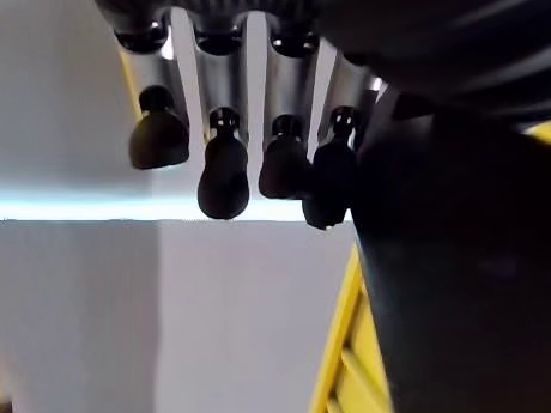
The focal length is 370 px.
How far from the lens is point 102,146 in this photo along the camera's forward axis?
30.68 inches

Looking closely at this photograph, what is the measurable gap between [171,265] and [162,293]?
3.52 inches

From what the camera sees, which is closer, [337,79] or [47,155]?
[337,79]

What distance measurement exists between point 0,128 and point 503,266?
34.03 inches

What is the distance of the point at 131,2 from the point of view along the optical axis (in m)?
0.10

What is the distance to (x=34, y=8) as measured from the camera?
0.66 m

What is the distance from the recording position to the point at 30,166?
0.74 meters

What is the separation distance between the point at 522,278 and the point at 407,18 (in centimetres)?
4.4

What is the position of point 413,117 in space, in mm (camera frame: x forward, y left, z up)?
(78, -28, 18)

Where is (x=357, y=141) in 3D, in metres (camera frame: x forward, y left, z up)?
(0.106, -0.022, 0.018)

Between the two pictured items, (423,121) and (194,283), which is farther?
(194,283)

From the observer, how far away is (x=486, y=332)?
0.217ft

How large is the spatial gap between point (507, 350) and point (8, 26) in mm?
849

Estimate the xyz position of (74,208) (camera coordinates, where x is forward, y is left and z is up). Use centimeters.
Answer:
(80.2, 44.3, -0.6)

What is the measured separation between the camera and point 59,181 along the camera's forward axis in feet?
2.53

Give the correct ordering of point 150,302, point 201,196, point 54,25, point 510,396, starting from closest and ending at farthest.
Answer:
point 510,396
point 201,196
point 54,25
point 150,302

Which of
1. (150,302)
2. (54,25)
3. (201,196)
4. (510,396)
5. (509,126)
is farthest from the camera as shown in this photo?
(150,302)

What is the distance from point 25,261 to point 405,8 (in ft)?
3.14

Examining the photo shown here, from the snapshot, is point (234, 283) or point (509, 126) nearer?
point (509, 126)

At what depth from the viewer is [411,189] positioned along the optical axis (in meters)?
0.08

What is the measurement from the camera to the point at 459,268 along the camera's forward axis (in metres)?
0.07

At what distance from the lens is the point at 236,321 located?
1.07m

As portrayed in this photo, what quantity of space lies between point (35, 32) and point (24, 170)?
26.1 cm
